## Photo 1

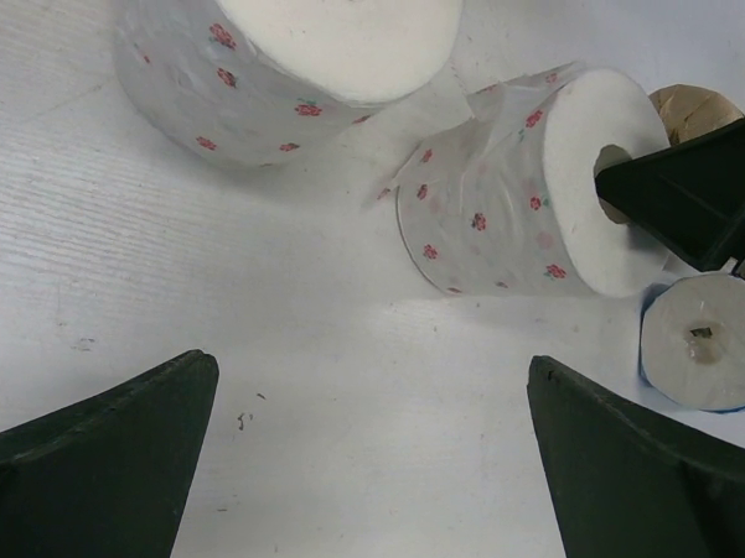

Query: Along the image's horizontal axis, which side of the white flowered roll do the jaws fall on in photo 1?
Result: right
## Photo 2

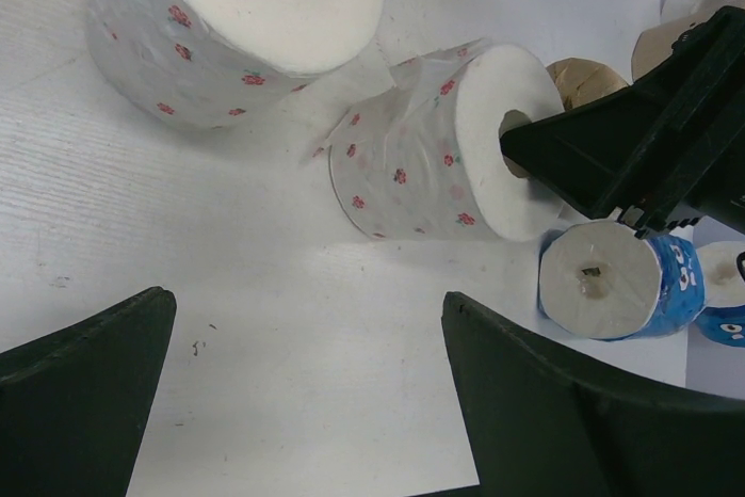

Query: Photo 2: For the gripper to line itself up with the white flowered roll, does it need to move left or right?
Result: left
